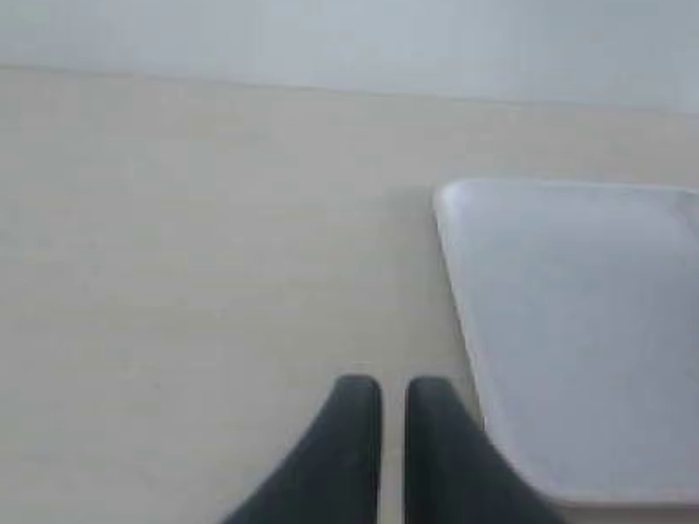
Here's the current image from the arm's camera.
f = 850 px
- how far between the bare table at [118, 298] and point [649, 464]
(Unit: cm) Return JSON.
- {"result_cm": 26.6}
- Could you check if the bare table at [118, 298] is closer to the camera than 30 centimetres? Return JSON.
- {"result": false}
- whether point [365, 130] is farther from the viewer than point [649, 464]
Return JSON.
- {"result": true}
